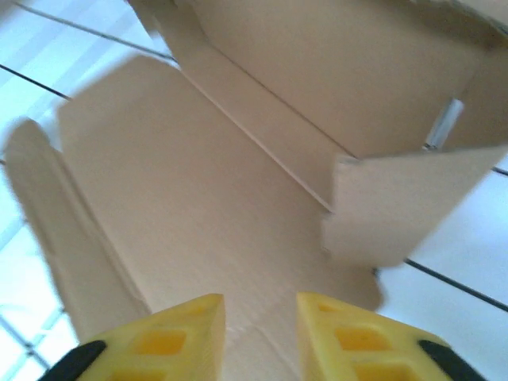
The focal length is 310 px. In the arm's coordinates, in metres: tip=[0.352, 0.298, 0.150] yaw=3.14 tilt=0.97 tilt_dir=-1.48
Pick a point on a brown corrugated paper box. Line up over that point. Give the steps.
Brown corrugated paper box: at (258, 174)
Where the gripper would land: (290, 340)
Offset right in the image ≈ -0.018 m
Offset up in the image ≈ 0.134 m
Image right, in the arm's axes = (cos(yaw), sin(yaw)) = (cos(3.14), sin(3.14)) = (-1.000, 0.002)
Image up, in the arm's axes = (-sin(yaw), cos(yaw)) = (-0.002, -1.000)
Move = offset right · image right + offset up · image up = -0.018 · (-1.000, 0.002) + 0.134 · (-0.002, -1.000) = (0.018, -0.134) m
Goal = tip + move = (0.352, 0.298) + (0.018, -0.134) = (0.370, 0.164) m
Distance to move = √(0.018² + (-0.134)²) = 0.135 m
Lined up already (within 0.02 m)? 0.135 ≥ 0.02, so no
